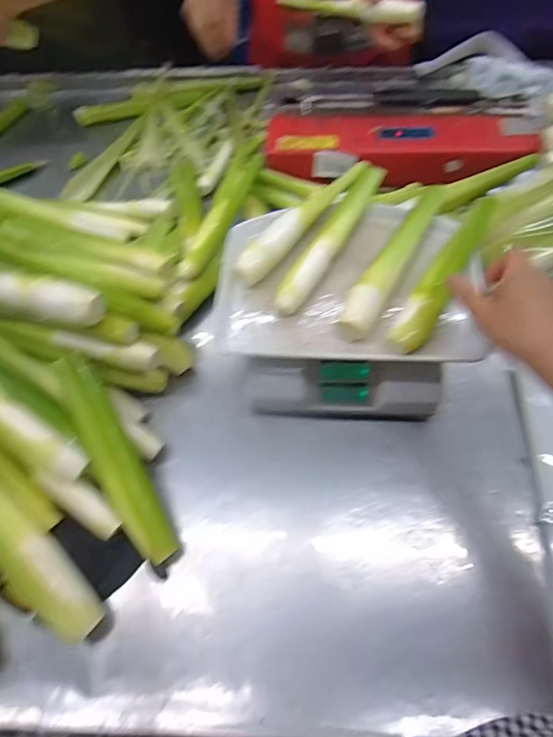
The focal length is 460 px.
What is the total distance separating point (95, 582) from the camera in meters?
0.492

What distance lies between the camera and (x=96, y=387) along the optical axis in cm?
52.7

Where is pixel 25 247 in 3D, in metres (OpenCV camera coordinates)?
(-0.328, -0.159, 0.604)

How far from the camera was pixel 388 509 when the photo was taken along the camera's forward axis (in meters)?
0.530

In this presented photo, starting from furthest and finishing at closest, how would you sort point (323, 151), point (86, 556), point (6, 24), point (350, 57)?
point (350, 57)
point (6, 24)
point (323, 151)
point (86, 556)

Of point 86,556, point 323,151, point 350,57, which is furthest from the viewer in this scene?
point 350,57

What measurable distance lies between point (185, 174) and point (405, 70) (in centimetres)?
51.1

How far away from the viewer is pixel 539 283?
14.37 inches

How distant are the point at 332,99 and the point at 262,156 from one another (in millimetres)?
152

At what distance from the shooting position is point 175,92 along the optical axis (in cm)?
87.7

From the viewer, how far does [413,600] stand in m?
0.489

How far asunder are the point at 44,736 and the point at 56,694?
0.106ft

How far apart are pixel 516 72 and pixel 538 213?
46.3 cm

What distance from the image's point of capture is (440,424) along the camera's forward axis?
1.850 feet

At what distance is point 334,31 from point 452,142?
0.394 m

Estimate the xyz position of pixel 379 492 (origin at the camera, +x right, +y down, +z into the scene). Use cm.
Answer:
(12.2, 14.7, 54.0)

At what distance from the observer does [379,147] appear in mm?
741

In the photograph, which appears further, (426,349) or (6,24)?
(6,24)

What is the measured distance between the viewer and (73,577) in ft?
1.573

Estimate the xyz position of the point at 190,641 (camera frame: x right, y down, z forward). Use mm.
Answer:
(-90, 286, 483)

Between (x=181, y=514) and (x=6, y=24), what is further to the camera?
(x=6, y=24)

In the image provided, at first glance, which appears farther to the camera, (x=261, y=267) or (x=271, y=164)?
(x=271, y=164)

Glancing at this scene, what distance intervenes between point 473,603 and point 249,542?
9.84 inches
